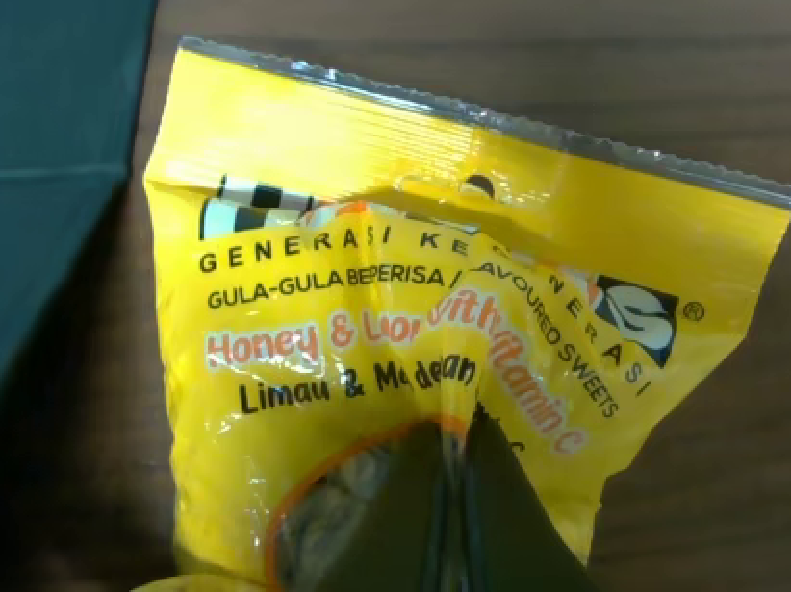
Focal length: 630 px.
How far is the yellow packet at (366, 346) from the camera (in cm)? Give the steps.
Real size ≈ 9.1 cm
Opposite edges: (159, 295), (659, 420)
Size in the image = √((659 - 159)² + (420 - 295)²) = 515 px
Distance = focal length × real size / size in the image = 630 × 9.1 / 515 = 11.1 cm
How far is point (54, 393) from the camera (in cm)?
13.5
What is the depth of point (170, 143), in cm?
12.2
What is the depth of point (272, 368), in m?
0.101
